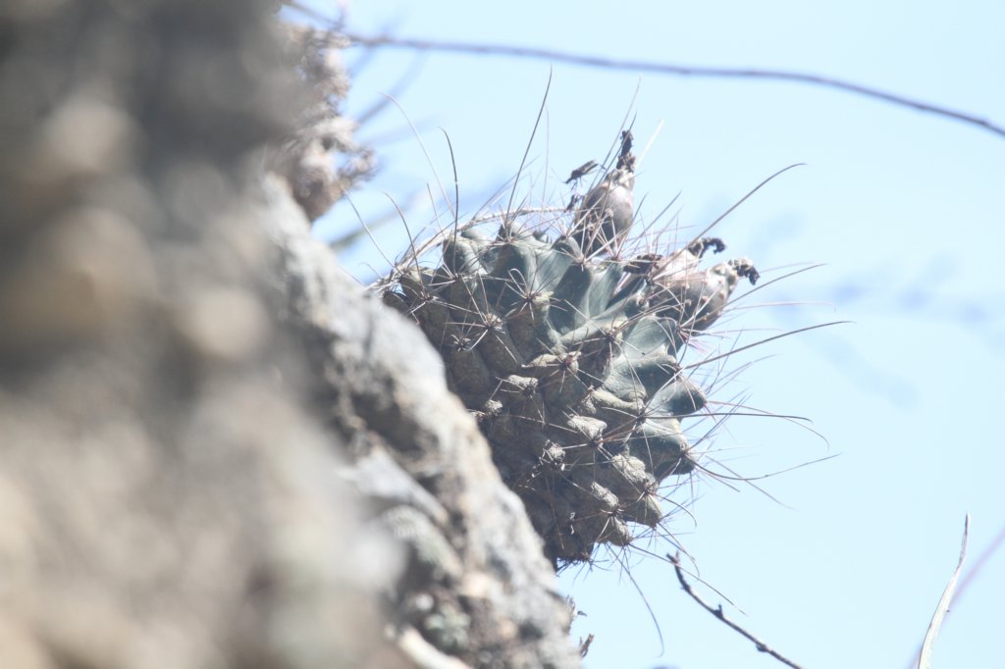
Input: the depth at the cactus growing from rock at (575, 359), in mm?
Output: About 351 mm.
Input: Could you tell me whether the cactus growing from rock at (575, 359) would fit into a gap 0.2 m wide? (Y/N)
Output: Y
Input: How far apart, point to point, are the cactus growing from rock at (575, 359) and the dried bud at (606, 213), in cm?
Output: They're about 5.3 cm apart.
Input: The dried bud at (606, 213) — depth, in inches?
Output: About 15.1 in.
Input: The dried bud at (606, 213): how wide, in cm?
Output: My estimate is 1.5 cm.
